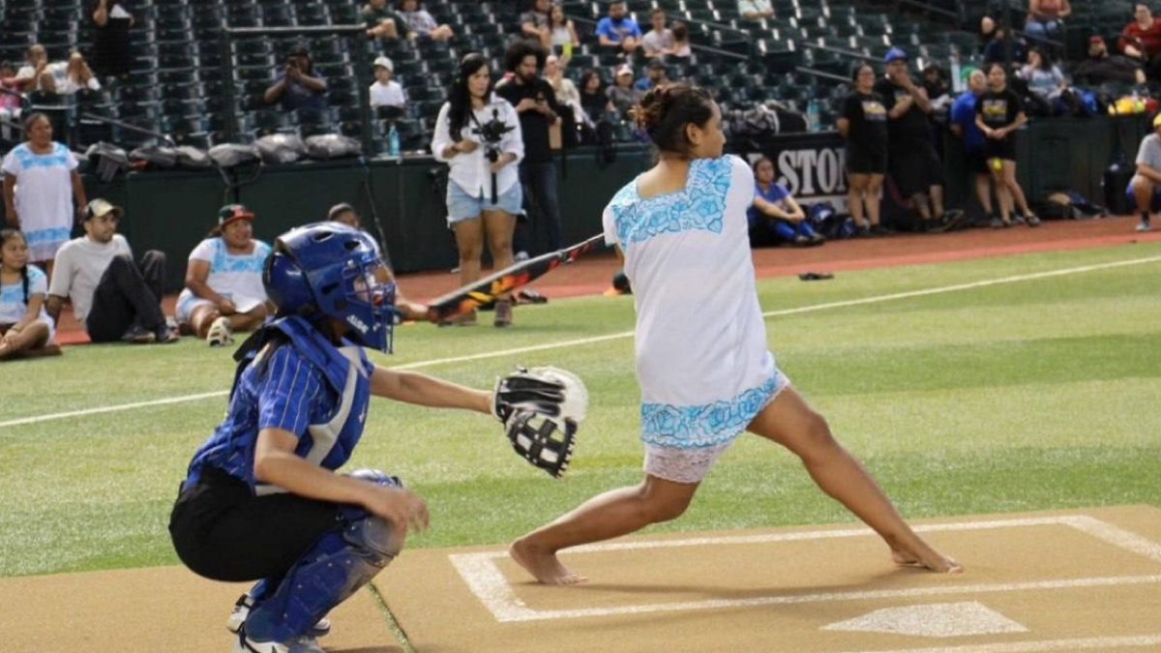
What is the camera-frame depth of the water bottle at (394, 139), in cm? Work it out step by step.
Opposite edges: (393, 123), (394, 156)
True size across the line of sight ~ 36.7 cm
Apparent size = sqrt((394 - 393)**2 + (156 - 123)**2) = 33 px
Focal length ~ 1910 px
Depth = focal length * true size / apparent size = 1910 * 36.7 / 33 = 2124.2 cm
